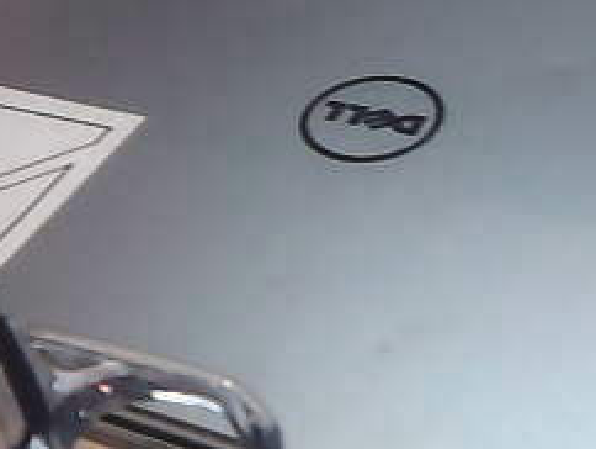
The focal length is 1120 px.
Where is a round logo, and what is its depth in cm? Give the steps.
Position in the image: (380, 117)
Edge pixels: (301, 119), (442, 119)
Size in pixels = 442 - 301 = 141 px
Real size ≈ 3.9 cm
Depth = focal length × real size / size in pixels = 1120 × 3.9 / 141 = 31.0 cm
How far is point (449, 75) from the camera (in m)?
0.32
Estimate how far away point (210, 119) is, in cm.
32.0
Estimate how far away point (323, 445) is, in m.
0.23
